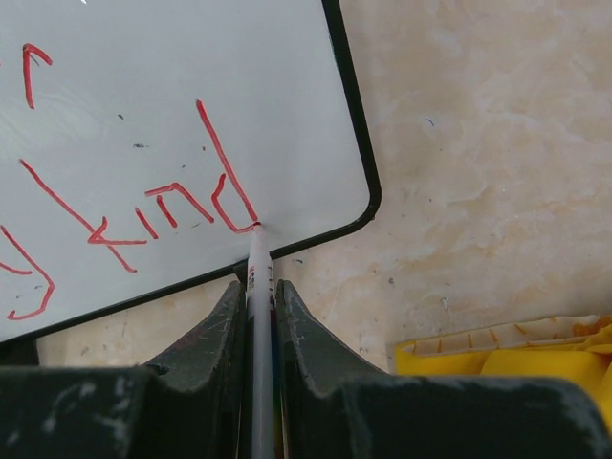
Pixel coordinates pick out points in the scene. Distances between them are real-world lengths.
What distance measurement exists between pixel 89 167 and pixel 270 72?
0.085 metres

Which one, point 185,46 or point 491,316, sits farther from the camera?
point 491,316

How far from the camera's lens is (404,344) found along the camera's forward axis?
8.77 inches

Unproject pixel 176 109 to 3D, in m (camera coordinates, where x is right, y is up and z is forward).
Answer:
(-0.051, 0.047, 0.158)

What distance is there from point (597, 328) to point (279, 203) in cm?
16.3

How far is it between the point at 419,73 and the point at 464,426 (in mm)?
266

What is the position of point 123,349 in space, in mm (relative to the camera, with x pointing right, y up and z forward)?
(-109, -72, 240)

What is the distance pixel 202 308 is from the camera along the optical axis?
242 mm

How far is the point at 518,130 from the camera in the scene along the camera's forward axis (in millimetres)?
250

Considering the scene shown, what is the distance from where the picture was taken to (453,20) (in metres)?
0.272

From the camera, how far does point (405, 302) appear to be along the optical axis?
0.231 meters

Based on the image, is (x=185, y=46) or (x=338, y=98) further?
(x=338, y=98)

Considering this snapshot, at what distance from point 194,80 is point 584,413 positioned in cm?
15.2

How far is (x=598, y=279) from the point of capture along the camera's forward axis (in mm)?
225

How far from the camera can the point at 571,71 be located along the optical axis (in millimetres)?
256

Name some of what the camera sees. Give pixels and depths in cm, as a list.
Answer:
- thin white marker (258,277): 14.4 cm
- whiteboard (157,86): 15.2 cm

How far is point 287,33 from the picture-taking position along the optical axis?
14.8cm

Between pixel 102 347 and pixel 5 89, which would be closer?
pixel 5 89
